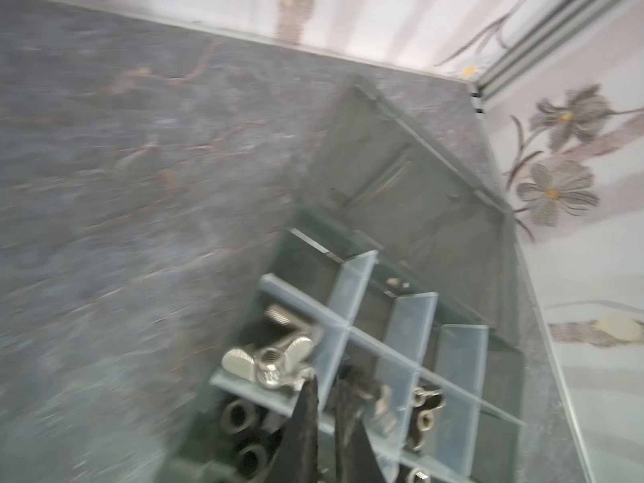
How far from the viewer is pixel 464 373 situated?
25.6 centimetres

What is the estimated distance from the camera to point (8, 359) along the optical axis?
171 millimetres

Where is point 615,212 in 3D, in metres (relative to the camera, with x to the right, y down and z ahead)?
(0.418, -0.039, 0.374)

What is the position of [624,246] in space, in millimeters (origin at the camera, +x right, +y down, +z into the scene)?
(428, 7, 370)

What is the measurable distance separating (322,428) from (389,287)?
0.450 ft

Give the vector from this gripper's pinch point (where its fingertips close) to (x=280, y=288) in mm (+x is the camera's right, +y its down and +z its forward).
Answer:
(-31, -18, 101)

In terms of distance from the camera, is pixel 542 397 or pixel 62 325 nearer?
pixel 62 325

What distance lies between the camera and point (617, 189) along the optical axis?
369mm

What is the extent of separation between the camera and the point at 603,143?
0.375 metres

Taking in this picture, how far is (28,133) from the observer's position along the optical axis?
197 millimetres

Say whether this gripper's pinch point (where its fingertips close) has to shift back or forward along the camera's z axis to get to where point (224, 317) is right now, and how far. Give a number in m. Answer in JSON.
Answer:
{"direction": "forward", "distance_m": 0.129}

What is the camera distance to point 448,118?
408 millimetres

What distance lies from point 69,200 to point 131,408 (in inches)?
5.73

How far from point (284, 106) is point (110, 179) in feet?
0.569

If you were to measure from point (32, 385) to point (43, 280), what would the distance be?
6.1 cm

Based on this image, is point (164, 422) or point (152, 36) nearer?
point (164, 422)

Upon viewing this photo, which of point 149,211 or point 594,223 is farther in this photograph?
point 594,223

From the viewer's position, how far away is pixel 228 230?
0.785ft

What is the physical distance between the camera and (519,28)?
0.407 m

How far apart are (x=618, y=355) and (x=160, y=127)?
25.59 inches

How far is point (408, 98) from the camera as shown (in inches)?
14.90

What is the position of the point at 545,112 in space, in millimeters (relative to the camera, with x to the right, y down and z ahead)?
(366, -198, 431)

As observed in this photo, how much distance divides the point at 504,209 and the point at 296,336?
373 millimetres

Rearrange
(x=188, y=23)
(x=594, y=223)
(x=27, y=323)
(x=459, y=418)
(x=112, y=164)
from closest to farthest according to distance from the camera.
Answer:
(x=27, y=323) < (x=112, y=164) < (x=459, y=418) < (x=188, y=23) < (x=594, y=223)

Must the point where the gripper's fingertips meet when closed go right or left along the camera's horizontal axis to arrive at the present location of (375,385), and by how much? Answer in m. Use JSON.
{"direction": "right", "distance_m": 0.042}

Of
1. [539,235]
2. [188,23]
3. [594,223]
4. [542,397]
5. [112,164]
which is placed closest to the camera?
[112,164]

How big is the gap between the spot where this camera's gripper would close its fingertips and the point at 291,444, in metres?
0.030
